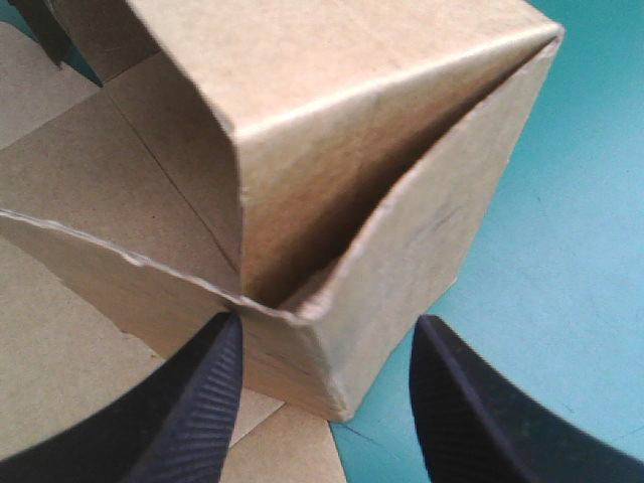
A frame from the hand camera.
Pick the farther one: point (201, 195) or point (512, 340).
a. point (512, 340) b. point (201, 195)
b

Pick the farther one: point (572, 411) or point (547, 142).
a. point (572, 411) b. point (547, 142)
b

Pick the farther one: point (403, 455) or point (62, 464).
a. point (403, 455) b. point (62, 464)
a

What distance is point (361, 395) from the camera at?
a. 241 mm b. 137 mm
a

